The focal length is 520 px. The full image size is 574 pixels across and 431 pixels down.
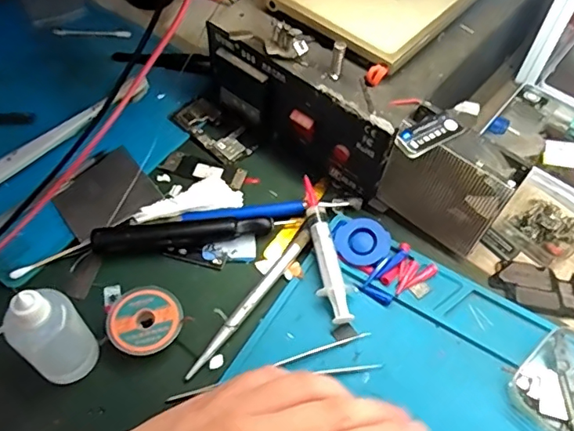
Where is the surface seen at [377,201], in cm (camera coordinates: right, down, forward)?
(6.8, -1.0, 39.0)

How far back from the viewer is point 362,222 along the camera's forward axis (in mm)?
372

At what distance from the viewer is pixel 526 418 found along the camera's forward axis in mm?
312

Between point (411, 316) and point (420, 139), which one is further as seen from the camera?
point (411, 316)

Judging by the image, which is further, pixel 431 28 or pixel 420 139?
pixel 431 28

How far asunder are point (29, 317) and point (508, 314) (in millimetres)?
293

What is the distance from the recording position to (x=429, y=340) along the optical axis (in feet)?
1.115

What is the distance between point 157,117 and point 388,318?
0.248 metres

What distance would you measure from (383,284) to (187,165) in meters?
0.178

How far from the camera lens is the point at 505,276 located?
1.208 ft

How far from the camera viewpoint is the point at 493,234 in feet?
1.283

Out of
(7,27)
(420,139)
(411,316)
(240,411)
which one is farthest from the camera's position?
(7,27)

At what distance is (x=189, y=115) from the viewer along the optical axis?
44.0 cm

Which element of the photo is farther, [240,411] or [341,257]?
[341,257]

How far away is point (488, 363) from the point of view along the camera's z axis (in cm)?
33.4

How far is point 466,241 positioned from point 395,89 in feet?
0.377

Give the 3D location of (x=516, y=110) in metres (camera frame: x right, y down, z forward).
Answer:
(0.205, -0.094, 0.466)

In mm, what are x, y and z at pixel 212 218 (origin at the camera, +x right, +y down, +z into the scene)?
(-54, 2, 378)

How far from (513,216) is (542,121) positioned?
114 mm

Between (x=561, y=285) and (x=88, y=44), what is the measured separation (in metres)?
0.442

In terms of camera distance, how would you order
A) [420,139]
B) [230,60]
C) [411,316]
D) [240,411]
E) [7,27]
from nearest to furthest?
[240,411] < [420,139] < [411,316] < [230,60] < [7,27]

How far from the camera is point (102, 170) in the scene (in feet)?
1.341

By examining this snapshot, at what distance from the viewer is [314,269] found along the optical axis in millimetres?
367
